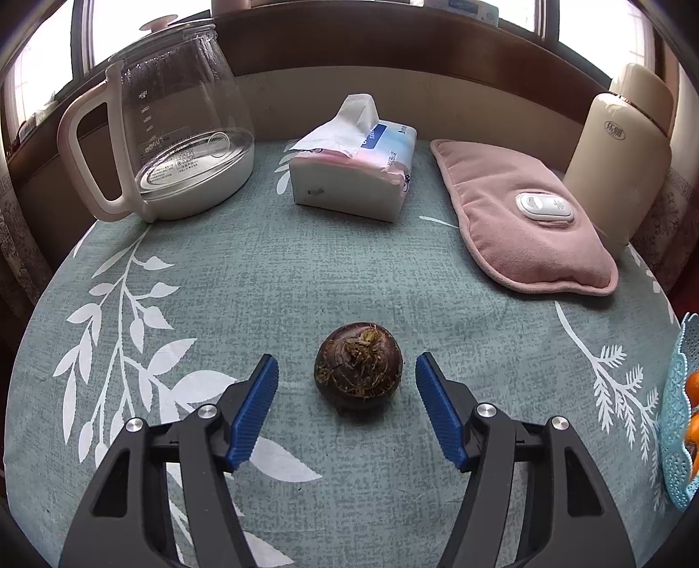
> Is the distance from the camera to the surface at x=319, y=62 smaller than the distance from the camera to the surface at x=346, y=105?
no
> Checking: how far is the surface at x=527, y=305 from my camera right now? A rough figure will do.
From the lens, the surface at x=527, y=305 is about 157mm away.
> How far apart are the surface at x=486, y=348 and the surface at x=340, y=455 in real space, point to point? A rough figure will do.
distance from the surface at x=486, y=348 to the surface at x=340, y=455 is roughly 100mm
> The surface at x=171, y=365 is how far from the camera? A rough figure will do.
From the viewpoint of this photo, the surface at x=171, y=365 is 127mm away.
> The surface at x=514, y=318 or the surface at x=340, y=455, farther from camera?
As for the surface at x=514, y=318 and the surface at x=340, y=455, the farther away is the surface at x=514, y=318.
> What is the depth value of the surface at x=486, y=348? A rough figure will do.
The scene depth at the surface at x=486, y=348 is 140mm.
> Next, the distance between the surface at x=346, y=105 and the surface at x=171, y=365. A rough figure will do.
The actual distance between the surface at x=346, y=105 and the surface at x=171, y=365 is close to 284mm.
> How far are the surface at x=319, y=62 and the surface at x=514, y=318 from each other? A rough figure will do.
Measured point to point, the surface at x=319, y=62 and the surface at x=514, y=318 are 396mm apart.
